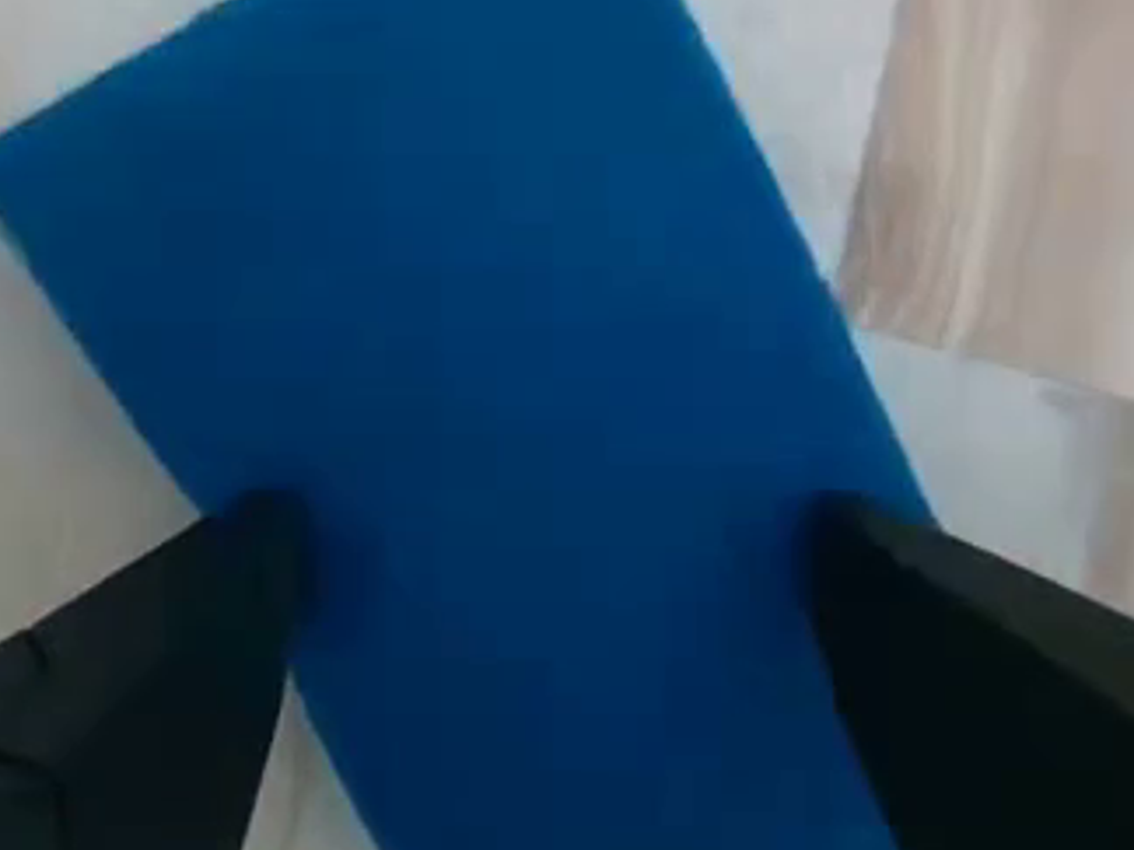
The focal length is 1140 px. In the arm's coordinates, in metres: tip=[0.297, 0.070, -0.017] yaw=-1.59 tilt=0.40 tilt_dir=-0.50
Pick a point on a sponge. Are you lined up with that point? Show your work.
Sponge: pixel (477, 407)
Spot straight below the gripper: (551, 531)
Offset right in the image ≈ -0.009 m
Offset up in the image ≈ 0.013 m
Image right, in the arm's axes = (cos(yaw), sin(yaw)) = (cos(-1.59), sin(-1.59)) = (-0.019, -1.000)
Image up, in the arm's axes = (-sin(yaw), cos(yaw)) = (1.000, -0.019)
Move = offset right × image right + offset up × image up = -0.009 × (-0.019, -1.000) + 0.013 × (1.000, -0.019) = (0.013, 0.009) m
New position = tip + move = (0.297, 0.070) + (0.013, 0.009) = (0.310, 0.079) m
Length of the move = √(0.013² + 0.009²) = 0.016 m
Lined up (within 0.02 m)? 0.016 < 0.02, so yes
